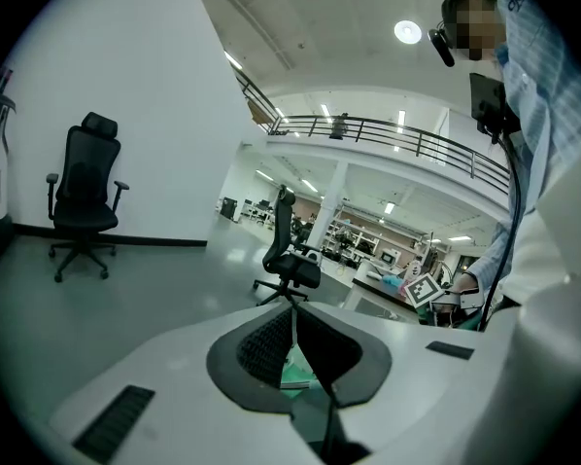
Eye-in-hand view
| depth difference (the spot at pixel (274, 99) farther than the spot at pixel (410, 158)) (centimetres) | 264 |
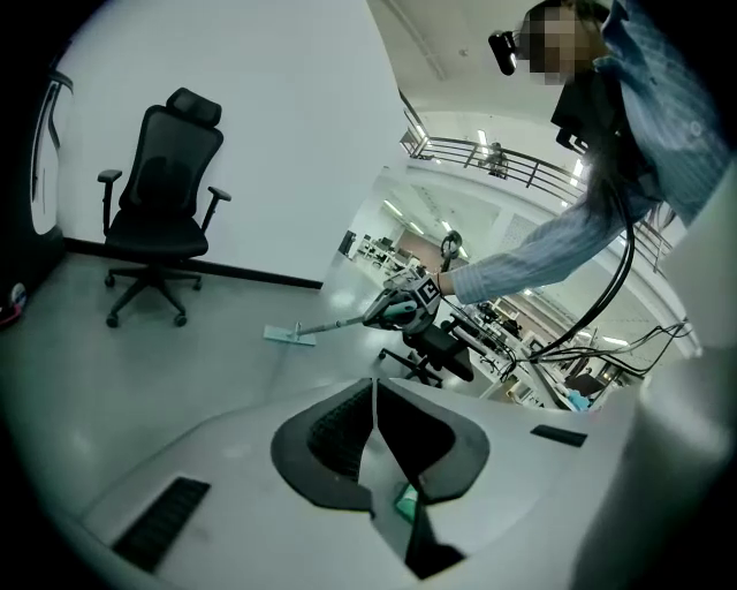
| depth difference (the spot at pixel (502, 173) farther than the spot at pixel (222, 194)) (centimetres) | 153 |
